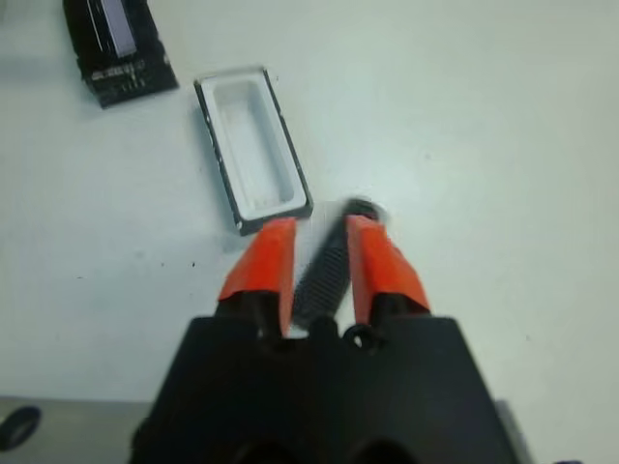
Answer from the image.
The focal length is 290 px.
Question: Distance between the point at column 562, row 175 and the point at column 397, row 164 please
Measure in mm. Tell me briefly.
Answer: Straight line: 144 millimeters.

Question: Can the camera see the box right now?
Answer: Yes

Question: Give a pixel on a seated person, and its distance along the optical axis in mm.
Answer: I can't spot any seated person.

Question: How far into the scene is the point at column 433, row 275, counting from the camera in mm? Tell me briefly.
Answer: Looks like 202 millimeters.

